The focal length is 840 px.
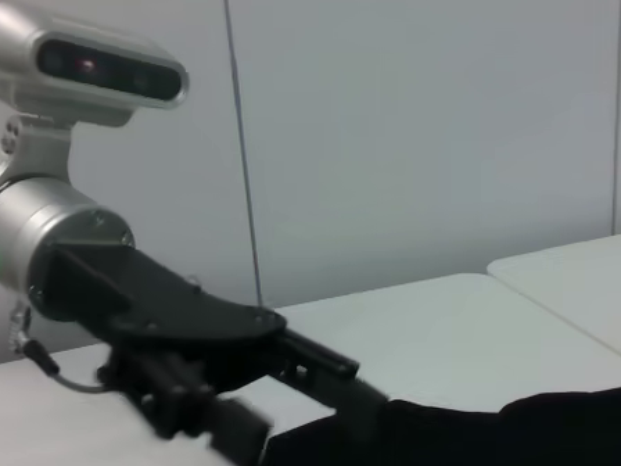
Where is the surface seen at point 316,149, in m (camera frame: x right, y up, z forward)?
(0.006, 0.082, 0.815)

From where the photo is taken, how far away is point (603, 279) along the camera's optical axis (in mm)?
779

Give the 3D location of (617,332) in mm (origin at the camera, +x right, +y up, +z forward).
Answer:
(246, -79, 673)

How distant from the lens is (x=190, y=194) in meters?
0.803

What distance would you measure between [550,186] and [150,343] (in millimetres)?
630

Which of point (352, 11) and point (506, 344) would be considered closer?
point (506, 344)

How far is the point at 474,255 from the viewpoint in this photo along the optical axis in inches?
35.14

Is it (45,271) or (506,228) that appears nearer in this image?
(45,271)

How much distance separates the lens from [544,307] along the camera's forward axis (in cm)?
73.5

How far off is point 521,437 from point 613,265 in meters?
0.339

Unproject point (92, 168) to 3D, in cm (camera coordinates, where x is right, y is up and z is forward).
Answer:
(-20.0, 5.9, 77.5)

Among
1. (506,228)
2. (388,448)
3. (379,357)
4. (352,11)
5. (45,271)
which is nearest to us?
(45,271)

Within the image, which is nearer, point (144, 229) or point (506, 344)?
point (506, 344)

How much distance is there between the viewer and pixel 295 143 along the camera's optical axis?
0.808m

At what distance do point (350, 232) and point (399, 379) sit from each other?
0.248 m

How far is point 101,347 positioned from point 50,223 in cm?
35.6

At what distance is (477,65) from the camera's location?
82.2 centimetres

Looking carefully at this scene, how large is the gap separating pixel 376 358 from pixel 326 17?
1.047 feet

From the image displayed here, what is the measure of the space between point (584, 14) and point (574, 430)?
0.465m

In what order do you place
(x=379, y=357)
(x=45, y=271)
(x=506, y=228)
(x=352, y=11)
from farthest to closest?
(x=506, y=228) → (x=352, y=11) → (x=379, y=357) → (x=45, y=271)

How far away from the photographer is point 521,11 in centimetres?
81.4

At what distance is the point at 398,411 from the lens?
570 millimetres

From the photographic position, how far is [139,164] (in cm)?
78.3
